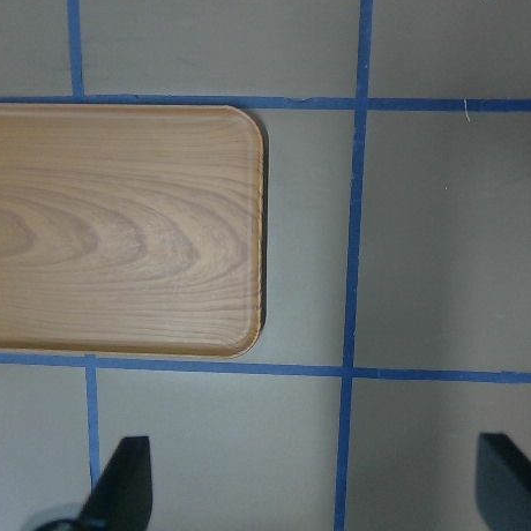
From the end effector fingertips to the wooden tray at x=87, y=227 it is 0.375m.
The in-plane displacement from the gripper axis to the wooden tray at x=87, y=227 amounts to 0.176m left and 0.048m up.
